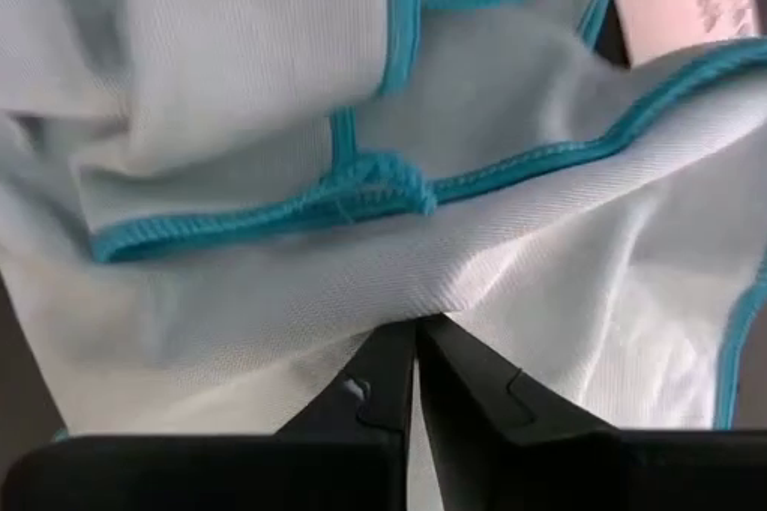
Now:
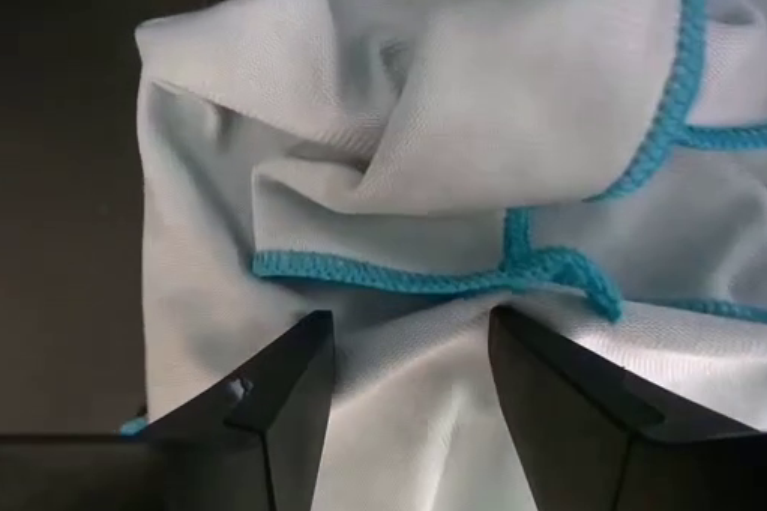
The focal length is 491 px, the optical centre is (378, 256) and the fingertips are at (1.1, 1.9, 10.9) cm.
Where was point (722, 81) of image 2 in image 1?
out of view
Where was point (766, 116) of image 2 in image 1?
out of view
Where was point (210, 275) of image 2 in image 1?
[63, 278]
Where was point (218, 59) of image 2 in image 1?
out of view
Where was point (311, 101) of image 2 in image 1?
[77, 84]
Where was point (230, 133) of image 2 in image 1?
[43, 140]
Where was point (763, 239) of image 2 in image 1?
[578, 77]
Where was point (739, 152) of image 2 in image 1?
out of view
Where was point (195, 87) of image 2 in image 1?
out of view
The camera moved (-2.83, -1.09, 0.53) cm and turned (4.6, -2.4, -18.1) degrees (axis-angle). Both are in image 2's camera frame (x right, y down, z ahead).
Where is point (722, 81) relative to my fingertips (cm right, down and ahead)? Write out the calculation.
Same point in image 1: out of view, so can't triangulate
Depth by eye ≈ 10.8 cm
Right of the camera = (x - centre x) · depth / focal length = (722 - 378) · 10.8 / 491 = 7.6 cm
Down from the camera = (y - centre y) · depth / focal length = (81 - 256) · 10.8 / 491 = -3.8 cm
From the fingertips = (right, down, depth) - fingertips = (7.6, -3.8, 10.8) - (1.1, 1.9, 10.9) = (6.5, -5.7, -0.1) cm
Between the fingers? no
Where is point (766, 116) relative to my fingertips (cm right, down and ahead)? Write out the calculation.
Same point in image 1: out of view, so can't triangulate
Depth by eye ≈ 11.3 cm
Right of the camera ≈ 9.1 cm
Down from the camera ≈ -3.3 cm
From the fingertips = (right, down, depth) - fingertips = (9.1, -3.3, 11.3) - (1.1, 1.9, 10.9) = (8.0, -5.2, 0.4) cm
Between the fingers? no
